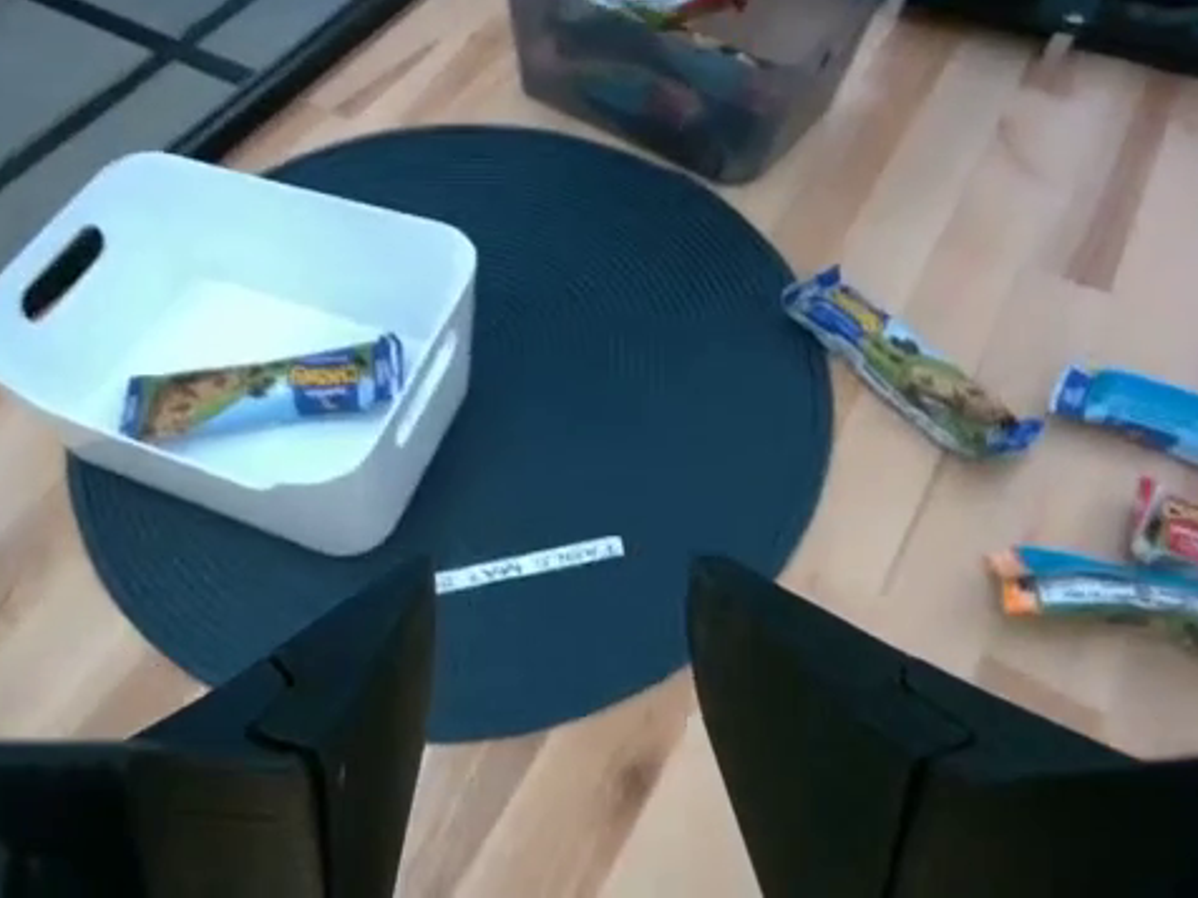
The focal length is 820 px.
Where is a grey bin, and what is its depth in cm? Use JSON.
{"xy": [713, 91], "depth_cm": 44.6}
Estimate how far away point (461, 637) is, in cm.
34.3
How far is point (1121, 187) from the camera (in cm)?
47.0
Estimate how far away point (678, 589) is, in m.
0.35
